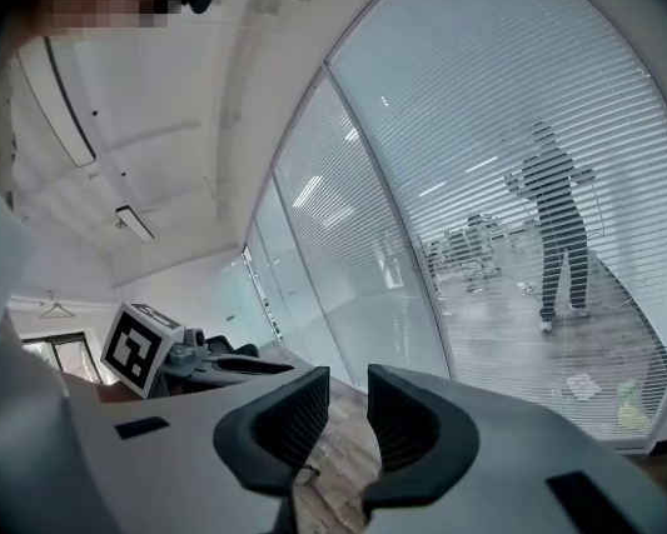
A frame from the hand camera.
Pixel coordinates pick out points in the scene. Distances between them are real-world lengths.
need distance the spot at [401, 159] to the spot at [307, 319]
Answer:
around 1917mm
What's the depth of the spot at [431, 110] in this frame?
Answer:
around 571mm
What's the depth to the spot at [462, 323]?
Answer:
around 734mm
